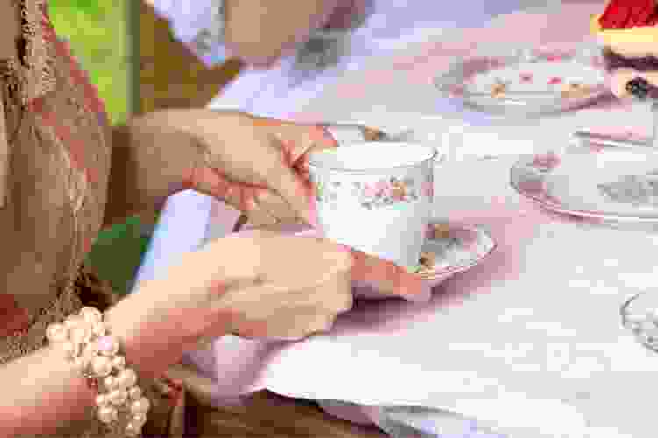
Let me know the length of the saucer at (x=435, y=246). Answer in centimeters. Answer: approx. 14.7 centimeters
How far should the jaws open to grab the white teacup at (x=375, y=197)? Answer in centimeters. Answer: approx. 8.2 centimeters
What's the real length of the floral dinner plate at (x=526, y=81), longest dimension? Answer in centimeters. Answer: approx. 15.2 centimeters
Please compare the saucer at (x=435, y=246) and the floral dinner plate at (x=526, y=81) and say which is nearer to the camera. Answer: the saucer
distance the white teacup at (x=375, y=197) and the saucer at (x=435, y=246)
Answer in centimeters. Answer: approx. 9.0 centimeters
